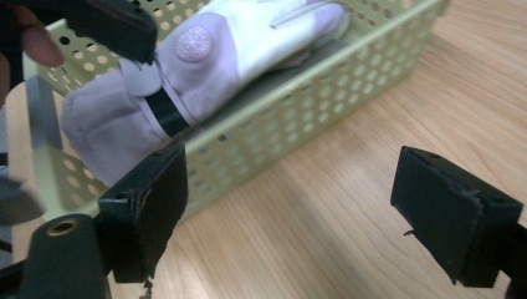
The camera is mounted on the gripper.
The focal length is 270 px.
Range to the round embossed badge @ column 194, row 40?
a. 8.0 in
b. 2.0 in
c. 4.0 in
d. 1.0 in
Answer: a
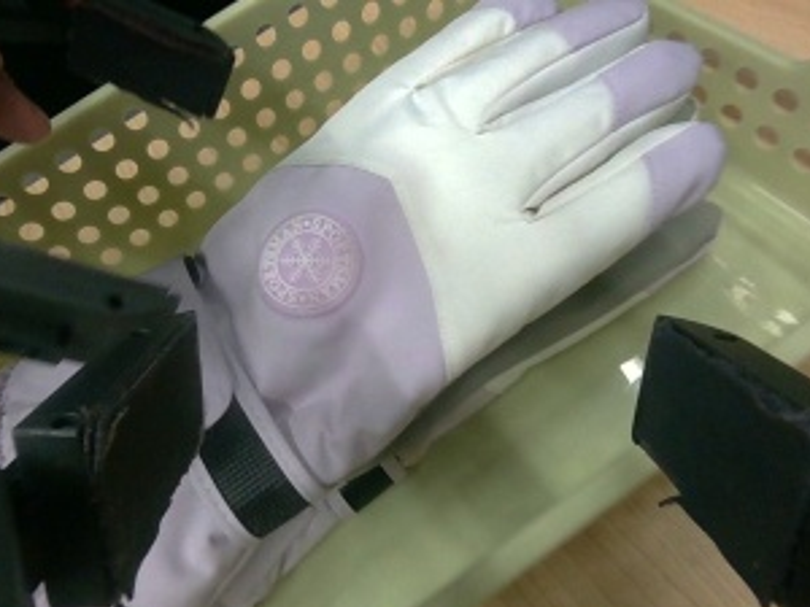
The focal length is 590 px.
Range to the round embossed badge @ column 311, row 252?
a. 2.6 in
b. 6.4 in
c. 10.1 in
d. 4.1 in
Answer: b
